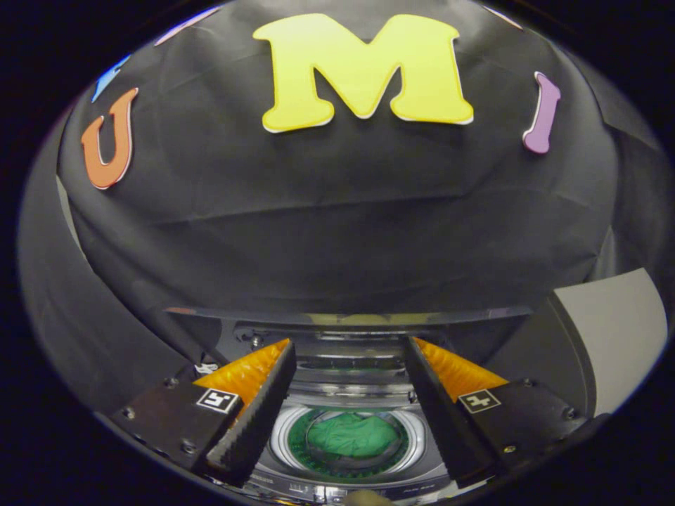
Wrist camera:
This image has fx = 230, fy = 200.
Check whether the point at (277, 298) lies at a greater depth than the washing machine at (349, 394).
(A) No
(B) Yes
(B)
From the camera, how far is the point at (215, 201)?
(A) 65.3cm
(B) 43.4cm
(B)
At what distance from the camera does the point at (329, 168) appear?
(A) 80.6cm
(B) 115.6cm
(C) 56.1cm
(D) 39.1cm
(D)
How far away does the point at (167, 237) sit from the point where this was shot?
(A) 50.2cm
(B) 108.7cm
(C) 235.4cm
(A)
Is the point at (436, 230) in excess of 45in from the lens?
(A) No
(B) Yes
(A)
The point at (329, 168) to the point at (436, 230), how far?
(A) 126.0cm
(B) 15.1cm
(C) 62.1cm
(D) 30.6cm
(D)
